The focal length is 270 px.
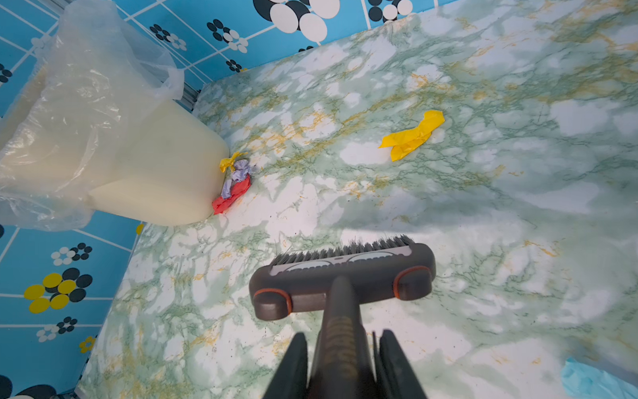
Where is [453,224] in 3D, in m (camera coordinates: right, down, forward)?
(0.152, 0.026, 0.290)

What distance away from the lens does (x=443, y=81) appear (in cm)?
35.7

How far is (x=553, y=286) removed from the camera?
227 mm

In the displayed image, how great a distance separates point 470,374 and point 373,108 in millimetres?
336

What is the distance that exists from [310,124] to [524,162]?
32.1cm

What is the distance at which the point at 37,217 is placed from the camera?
15.79 inches

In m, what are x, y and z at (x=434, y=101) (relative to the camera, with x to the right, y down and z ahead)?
(0.161, -0.128, 0.355)

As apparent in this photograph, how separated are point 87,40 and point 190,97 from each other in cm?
43.6

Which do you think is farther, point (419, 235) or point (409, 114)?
point (409, 114)

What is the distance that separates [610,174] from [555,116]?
0.08 meters

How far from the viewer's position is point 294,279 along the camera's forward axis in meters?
0.17

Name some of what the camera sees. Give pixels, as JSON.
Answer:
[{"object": "bristles", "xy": [344, 250]}]

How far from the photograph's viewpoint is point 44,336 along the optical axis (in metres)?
0.61

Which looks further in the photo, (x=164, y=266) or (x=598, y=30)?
(x=164, y=266)

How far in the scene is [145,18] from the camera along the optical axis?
1.982 ft

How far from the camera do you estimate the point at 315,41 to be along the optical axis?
53.8cm

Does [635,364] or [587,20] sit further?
[587,20]

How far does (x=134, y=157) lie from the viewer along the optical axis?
40.9 cm
